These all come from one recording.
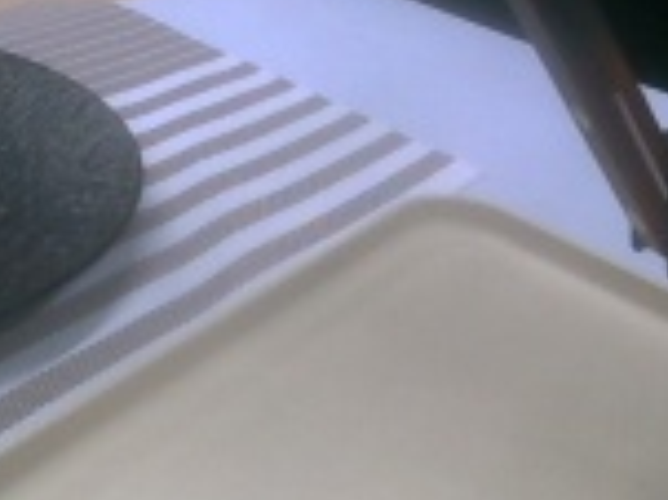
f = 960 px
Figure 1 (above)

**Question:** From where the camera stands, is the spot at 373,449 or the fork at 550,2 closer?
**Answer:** fork at 550,2

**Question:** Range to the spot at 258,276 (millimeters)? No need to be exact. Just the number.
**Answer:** 334

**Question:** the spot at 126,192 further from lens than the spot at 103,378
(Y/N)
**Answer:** Y

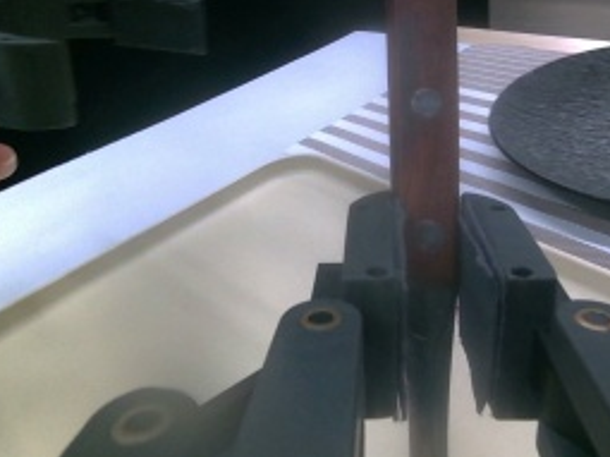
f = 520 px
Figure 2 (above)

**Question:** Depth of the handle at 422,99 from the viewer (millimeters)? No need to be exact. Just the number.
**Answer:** 86

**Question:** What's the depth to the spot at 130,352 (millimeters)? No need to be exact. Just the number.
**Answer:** 259

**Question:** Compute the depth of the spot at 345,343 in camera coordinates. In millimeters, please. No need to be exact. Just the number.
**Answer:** 66

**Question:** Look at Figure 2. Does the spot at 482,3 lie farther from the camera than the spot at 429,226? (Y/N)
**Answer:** Y

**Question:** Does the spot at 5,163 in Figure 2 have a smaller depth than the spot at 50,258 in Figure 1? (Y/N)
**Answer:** Y

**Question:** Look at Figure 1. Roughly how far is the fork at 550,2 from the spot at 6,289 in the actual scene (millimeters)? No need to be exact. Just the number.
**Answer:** 177

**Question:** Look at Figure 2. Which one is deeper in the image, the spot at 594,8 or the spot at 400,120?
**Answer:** spot at 594,8

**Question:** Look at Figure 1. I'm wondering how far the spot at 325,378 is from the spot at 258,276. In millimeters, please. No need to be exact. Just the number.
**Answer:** 55

